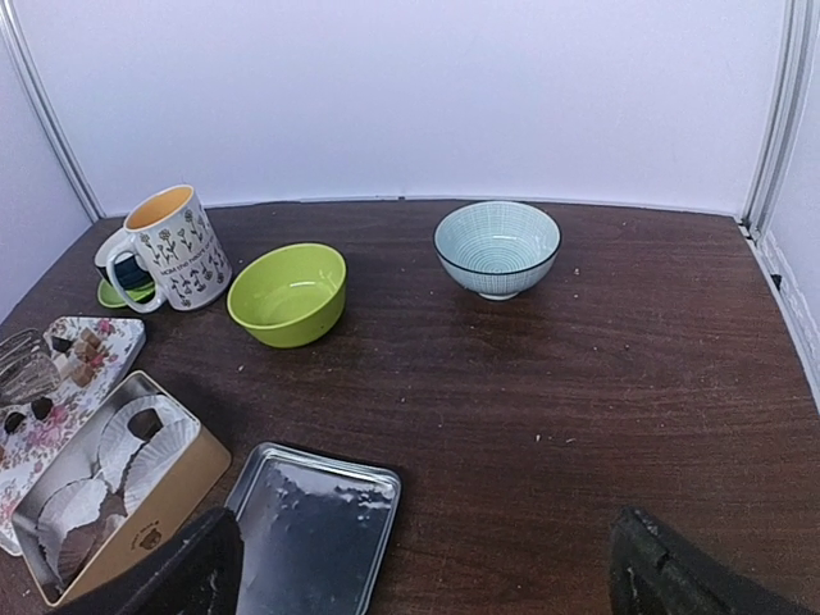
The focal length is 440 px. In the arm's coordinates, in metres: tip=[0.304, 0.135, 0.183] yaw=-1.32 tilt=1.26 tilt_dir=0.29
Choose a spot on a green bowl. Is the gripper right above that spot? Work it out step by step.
Green bowl: at (286, 297)
Where the gripper would land: below the picture
Gap right in the picture ≈ -0.155 m
Gap up in the picture ≈ 0.286 m
Picture right, in the arm's axes = (cos(yaw), sin(yaw)) = (cos(-1.32), sin(-1.32)) = (0.248, -0.969)
Picture up, in the arm's axes = (-sin(yaw), cos(yaw)) = (0.969, 0.248)
Move = gap right × picture right + gap up × picture up = -0.155 × (0.248, -0.969) + 0.286 × (0.969, 0.248) = (0.239, 0.221) m
Goal = tip + move = (0.304, 0.135) + (0.239, 0.221) = (0.543, 0.356) m
Distance to move = √(0.239² + 0.221²) = 0.326 m
Lined up (within 0.02 m)? 0.326 ≥ 0.02, so no
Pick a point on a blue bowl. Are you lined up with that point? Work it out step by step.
Blue bowl: at (496, 246)
Where the gripper would land: below the picture
Gap right in the picture ≈ 0.057 m
Gap up in the picture ≈ 0.315 m
Picture right, in the arm's axes = (cos(yaw), sin(yaw)) = (cos(-1.32), sin(-1.32)) = (0.248, -0.969)
Picture up, in the arm's axes = (-sin(yaw), cos(yaw)) = (0.969, 0.248)
Move = gap right × picture right + gap up × picture up = 0.057 × (0.248, -0.969) + 0.315 × (0.969, 0.248) = (0.319, 0.023) m
Goal = tip + move = (0.304, 0.135) + (0.319, 0.023) = (0.623, 0.158) m
Distance to move = √(0.319² + 0.023²) = 0.320 m
Lined up (within 0.02 m)? 0.320 ≥ 0.02, so no
